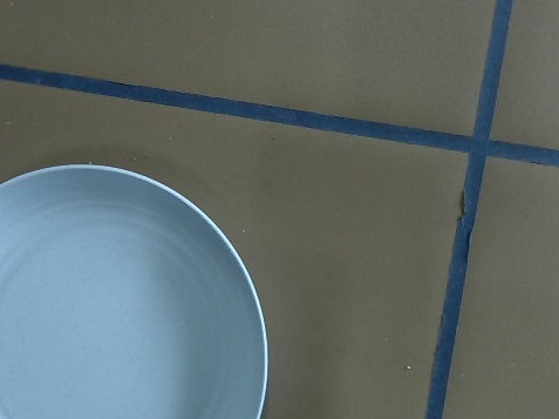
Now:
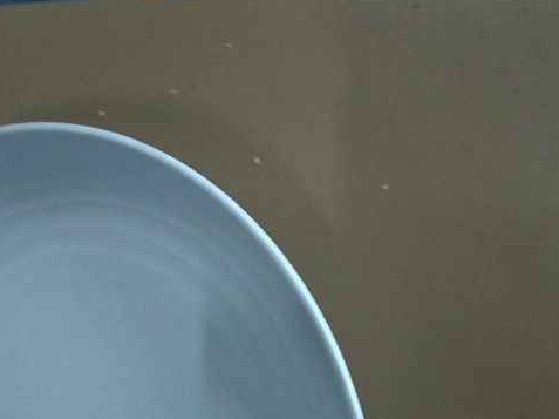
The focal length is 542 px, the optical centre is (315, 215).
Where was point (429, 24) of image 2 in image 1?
[278, 149]
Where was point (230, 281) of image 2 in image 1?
[155, 270]
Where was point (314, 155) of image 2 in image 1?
[209, 208]
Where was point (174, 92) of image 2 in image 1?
[135, 159]
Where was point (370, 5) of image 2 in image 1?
[250, 133]
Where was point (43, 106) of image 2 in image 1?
[55, 151]
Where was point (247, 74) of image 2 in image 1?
[179, 157]
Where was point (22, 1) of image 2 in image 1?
[47, 85]
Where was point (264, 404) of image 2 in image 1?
[165, 335]
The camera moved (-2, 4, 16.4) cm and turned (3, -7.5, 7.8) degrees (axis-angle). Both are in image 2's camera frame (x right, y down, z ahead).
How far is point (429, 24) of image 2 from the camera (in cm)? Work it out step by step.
Same point in image 1: (278, 149)
Lens distortion: small
Corrected for the turn = (278, 149) rotated by (-3, 7.5, -7.8) degrees = (342, 178)
Parallax in y = 178 − 24 = 154 px
Pixels from centre = 178 − 215 = -37 px
Depth = (focal length × move down − pixels from centre × move ahead) / parallax = (542 × 4 − (-37) × 16.4) / 154 = (2168 − (-606.8)) / 154 = 2774.8 / 154 = 18.0 cm
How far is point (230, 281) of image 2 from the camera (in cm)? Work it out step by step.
Same point in image 1: (155, 270)
Lens distortion: small
Corrected for the turn = (155, 270) rotated by (-3, 7.5, -7.8) degrees = (239, 313)
Parallax in y = 313 − 281 = 32 px
Pixels from centre = 313 − 215 = 98 px
Depth = (focal length × move down − pixels from centre × move ahead) / parallax = (542 × 4 − 98 × 16.4) / 32 = (2168 − 1607.2) / 32 = 560.8 / 32 = 17.5 cm
